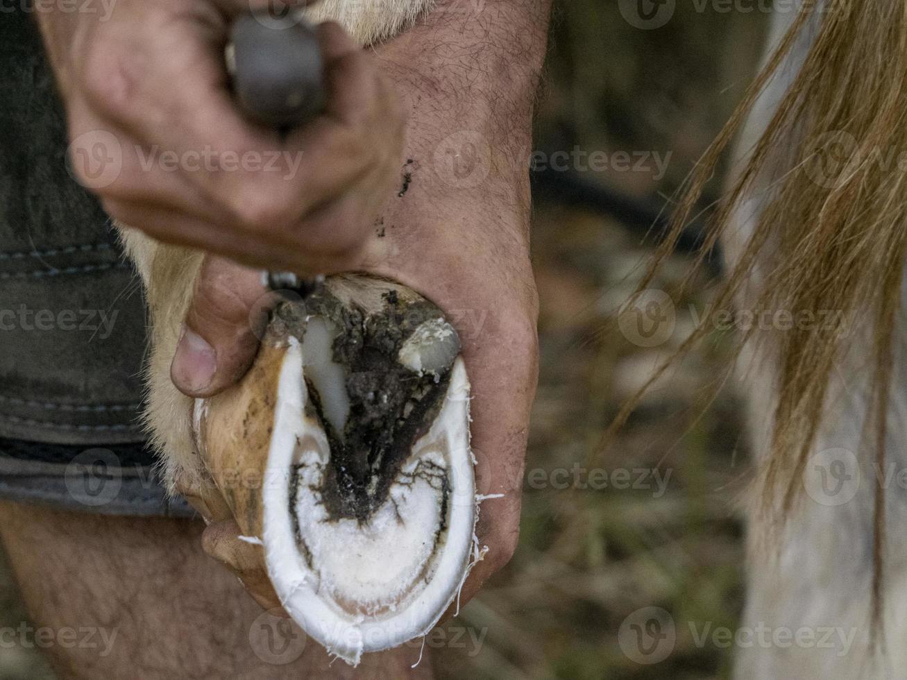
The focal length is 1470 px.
Query: Let's figure out how wide the black tool handle at column 277, row 70 is. Reply in plain English.
Result: roughly 0.8 inches
Query: please estimate depth for the black tool handle at column 277, row 70
Reply in plain English.
Result: Looks like 13.0 inches.
